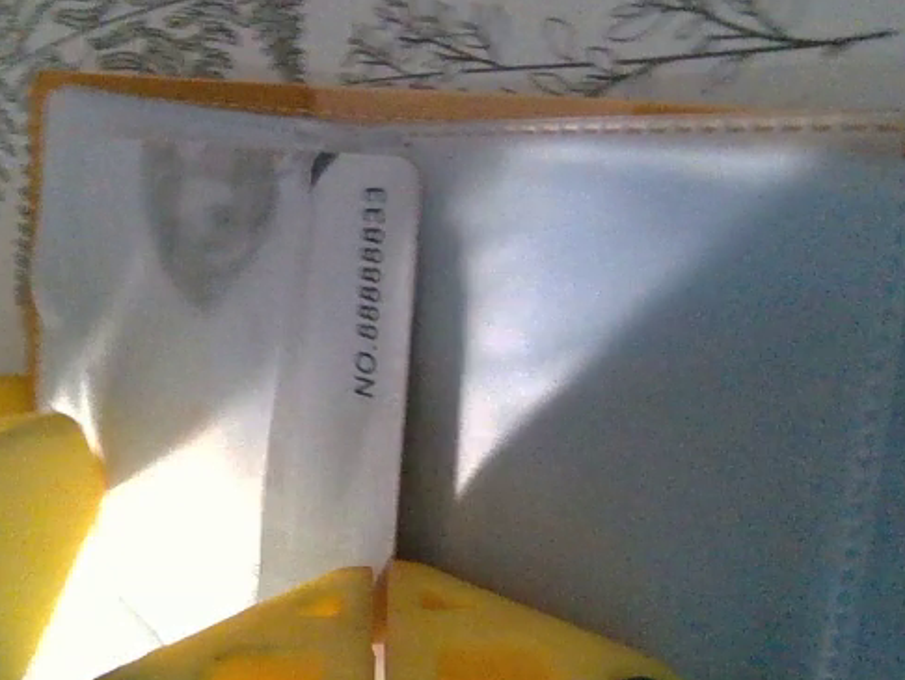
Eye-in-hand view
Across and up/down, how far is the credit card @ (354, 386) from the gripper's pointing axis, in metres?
left 0.003; up 0.027

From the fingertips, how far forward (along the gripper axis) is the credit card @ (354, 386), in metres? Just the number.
0.009

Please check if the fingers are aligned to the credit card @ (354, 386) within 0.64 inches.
nope

